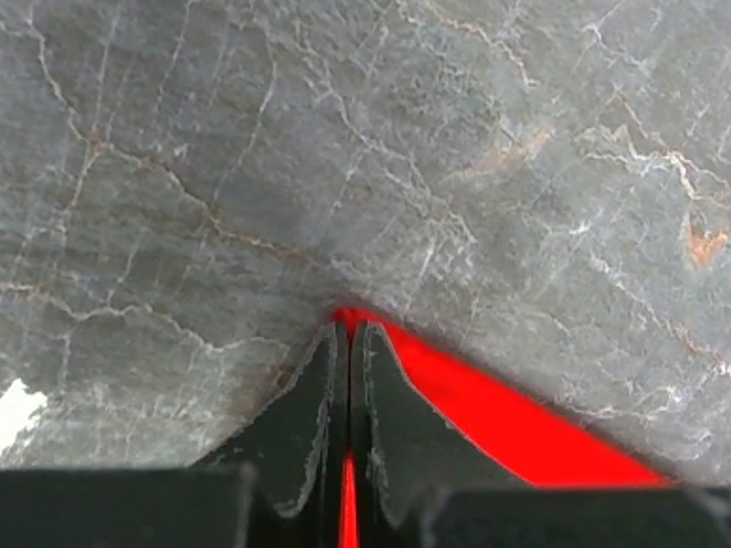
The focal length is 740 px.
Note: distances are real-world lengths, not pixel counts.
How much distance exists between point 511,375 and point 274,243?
78mm

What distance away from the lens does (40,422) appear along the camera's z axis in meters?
0.14

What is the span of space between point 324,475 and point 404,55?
88 millimetres

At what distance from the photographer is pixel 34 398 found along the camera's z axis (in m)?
0.14

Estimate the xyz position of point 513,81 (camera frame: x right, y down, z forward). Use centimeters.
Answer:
(3.1, -4.0, 15.4)

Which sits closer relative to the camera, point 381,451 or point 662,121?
point 381,451

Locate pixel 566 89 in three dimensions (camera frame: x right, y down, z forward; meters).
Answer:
(0.044, -0.040, 0.161)

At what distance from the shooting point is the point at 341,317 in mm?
159

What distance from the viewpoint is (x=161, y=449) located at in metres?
0.15

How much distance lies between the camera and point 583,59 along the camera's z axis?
0.523 ft

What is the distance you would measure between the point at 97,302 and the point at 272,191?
3.8cm

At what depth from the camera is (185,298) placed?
5.53 inches

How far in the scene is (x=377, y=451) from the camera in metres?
0.08

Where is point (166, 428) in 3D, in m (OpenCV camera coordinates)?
(-0.040, 0.031, 0.150)

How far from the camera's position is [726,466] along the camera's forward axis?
0.845ft

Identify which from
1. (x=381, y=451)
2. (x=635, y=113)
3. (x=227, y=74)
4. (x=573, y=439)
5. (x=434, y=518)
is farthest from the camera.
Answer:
(x=573, y=439)

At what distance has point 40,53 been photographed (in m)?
0.11

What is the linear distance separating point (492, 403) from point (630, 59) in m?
0.09

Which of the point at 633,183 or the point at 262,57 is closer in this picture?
the point at 262,57

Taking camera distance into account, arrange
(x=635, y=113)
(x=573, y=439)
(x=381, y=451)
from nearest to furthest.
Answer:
(x=381, y=451) < (x=635, y=113) < (x=573, y=439)

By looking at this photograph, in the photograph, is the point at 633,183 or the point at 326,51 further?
the point at 633,183

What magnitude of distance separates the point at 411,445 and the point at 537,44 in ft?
0.33
